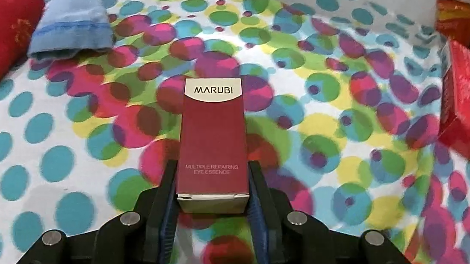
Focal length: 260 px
Width-wise, the MARUBI box at 213,145 comes in at 1 inch.
The distance from the camera to the MARUBI box at 213,145 is 4 inches.
